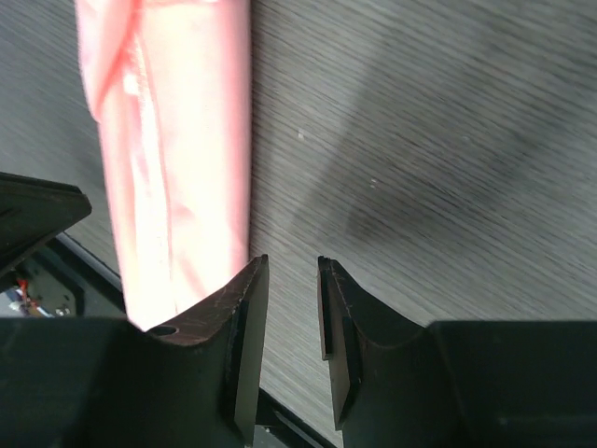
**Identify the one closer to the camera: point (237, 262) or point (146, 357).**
Should be point (146, 357).

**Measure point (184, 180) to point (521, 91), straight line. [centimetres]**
Just about 13.6cm.

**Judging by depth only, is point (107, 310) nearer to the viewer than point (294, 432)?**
no

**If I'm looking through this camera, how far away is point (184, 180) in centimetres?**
It's roughly 17.0cm from the lens.

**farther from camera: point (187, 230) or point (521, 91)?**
It would be point (187, 230).

